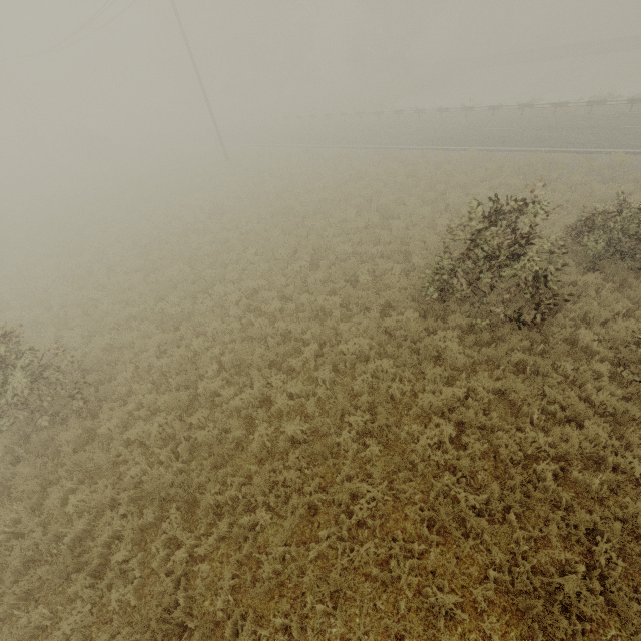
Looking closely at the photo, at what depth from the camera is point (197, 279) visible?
13570 mm

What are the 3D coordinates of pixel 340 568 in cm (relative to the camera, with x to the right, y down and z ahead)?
(32, 412, 533)

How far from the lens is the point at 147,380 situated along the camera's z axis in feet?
31.0

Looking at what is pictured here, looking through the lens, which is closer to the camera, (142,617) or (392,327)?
(142,617)

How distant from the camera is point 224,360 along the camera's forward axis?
957 centimetres

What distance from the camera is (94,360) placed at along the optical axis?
10.3 metres

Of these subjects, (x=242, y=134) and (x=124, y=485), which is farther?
(x=242, y=134)

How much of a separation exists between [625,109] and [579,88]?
473 inches

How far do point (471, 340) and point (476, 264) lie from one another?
1987mm

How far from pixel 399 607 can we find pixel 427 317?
681cm

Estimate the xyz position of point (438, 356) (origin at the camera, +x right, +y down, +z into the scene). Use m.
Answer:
(3.19, 0.96, 8.70)

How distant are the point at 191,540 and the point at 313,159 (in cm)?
2424

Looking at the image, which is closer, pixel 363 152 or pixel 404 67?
pixel 363 152

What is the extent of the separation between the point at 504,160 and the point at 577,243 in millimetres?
8674

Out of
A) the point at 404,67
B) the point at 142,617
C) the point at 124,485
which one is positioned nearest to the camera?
the point at 142,617

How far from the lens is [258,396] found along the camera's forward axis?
331 inches

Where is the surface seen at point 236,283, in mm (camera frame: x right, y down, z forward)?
(-3184, -1392, 12203)

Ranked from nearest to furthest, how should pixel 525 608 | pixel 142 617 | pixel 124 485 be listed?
1. pixel 525 608
2. pixel 142 617
3. pixel 124 485

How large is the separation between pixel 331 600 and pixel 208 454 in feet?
13.0

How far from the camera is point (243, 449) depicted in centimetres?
761
